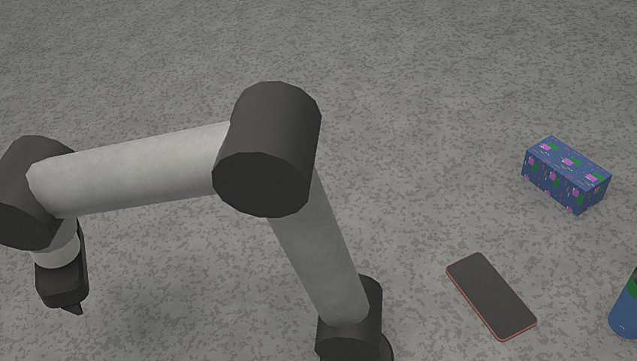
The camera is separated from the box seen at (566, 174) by 93.0 centimetres.
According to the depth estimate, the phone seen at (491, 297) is 85.4 centimetres from the camera.
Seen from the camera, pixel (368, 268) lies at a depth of 93.3 centimetres.
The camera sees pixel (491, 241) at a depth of 93.8 centimetres.
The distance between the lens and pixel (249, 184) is 44.5 centimetres.
